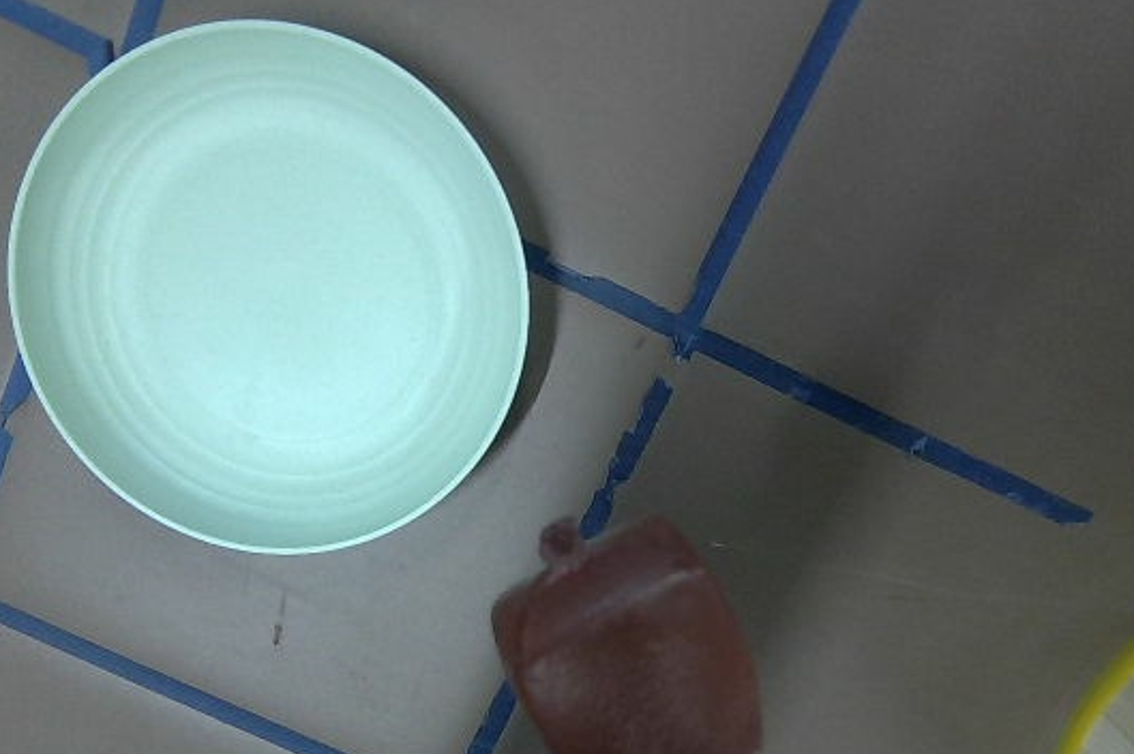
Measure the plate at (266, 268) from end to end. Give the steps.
Physical size: about 19.9 cm
Opposite edges: (267, 22), (267, 551)
Apparent size = 551 - 22 = 529 px
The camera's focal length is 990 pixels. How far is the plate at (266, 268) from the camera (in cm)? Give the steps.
Distance = focal length * physical size / apparent size = 990 * 19.9 / 529 = 37.2 cm
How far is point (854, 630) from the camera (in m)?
0.426
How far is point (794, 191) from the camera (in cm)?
38.6
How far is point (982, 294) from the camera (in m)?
0.392
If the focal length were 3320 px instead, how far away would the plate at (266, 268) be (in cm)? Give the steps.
Distance = focal length * physical size / apparent size = 3320 * 19.9 / 529 = 124.9 cm
